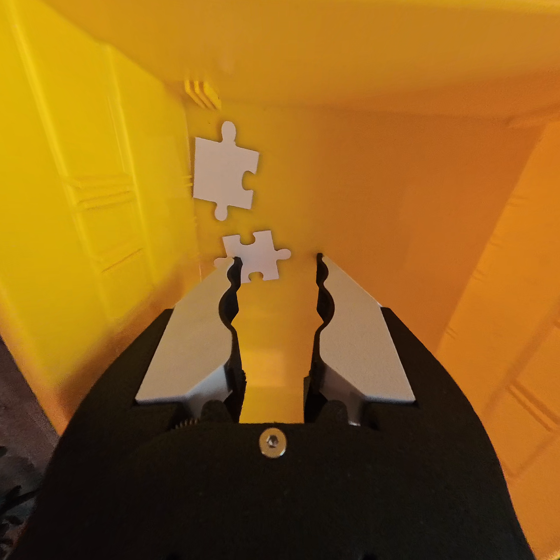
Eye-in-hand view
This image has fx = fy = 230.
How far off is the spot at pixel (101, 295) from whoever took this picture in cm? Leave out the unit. 8.2
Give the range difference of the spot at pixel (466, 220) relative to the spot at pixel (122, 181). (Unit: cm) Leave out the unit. 5.5
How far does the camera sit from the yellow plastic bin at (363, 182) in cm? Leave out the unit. 13.3
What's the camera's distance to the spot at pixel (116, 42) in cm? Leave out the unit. 7.2
